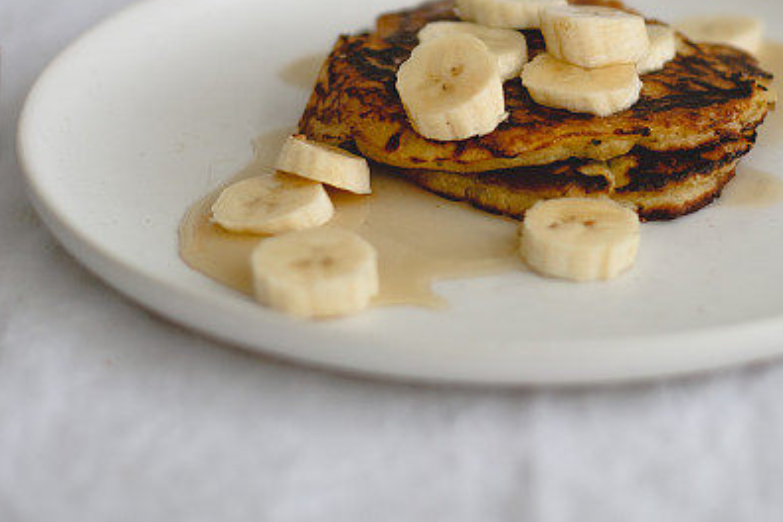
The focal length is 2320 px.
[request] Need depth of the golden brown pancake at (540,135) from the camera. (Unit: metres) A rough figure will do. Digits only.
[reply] 0.62
